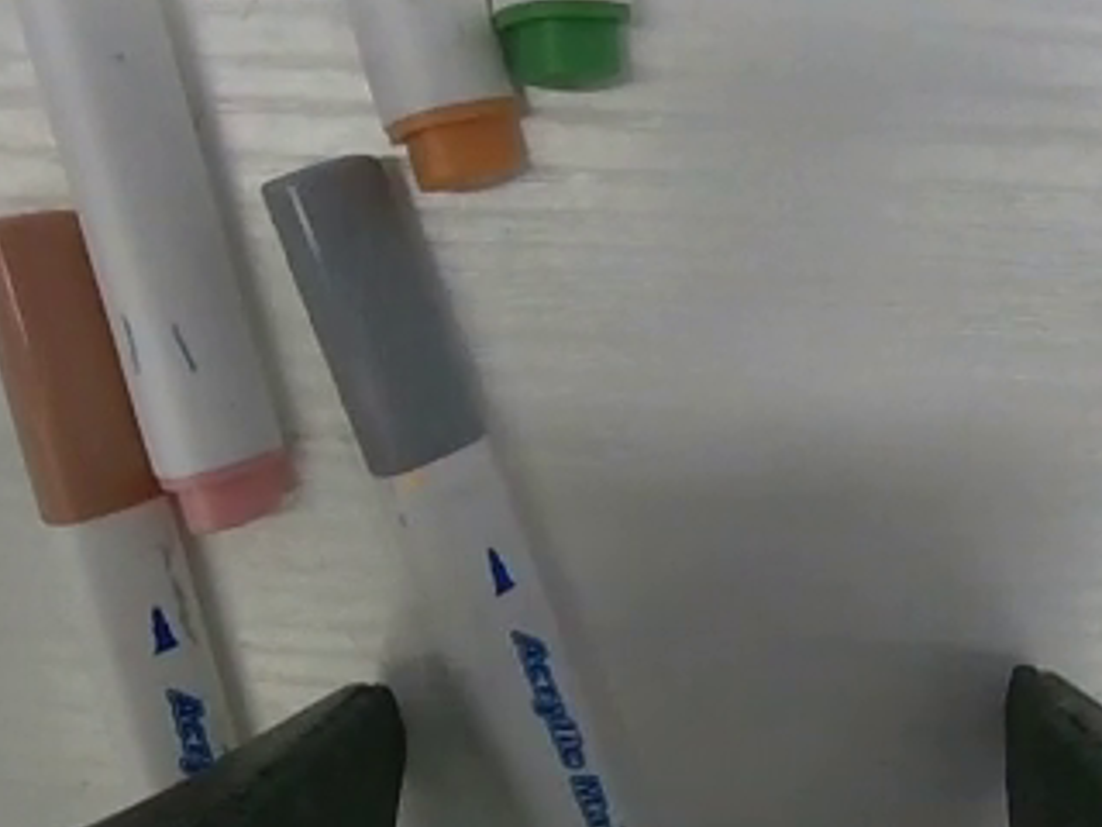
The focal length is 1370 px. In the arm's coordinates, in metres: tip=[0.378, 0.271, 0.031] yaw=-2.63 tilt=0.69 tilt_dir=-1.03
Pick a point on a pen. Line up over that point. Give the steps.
Pen: at (363, 267)
Spot straight below the gripper: (700, 709)
Offset right in the picture ~ -0.032 m
Offset up in the picture ~ 0.048 m
Picture right, in the arm's axes = (cos(yaw), sin(yaw)) = (cos(-2.63), sin(-2.63)) = (-0.872, -0.490)
Picture up, in the arm's axes = (-sin(yaw), cos(yaw)) = (0.490, -0.872)
Move = offset right * picture right + offset up * picture up = -0.032 * (-0.872, -0.490) + 0.048 * (0.490, -0.872) = (0.051, -0.026) m
Target = tip + move = (0.378, 0.271) + (0.051, -0.026) = (0.429, 0.245) m
Distance to move = sqrt(0.051**2 + (-0.026)**2) = 0.057 m
Lined up already (within 0.02 m)? 0.057 >= 0.02, so no
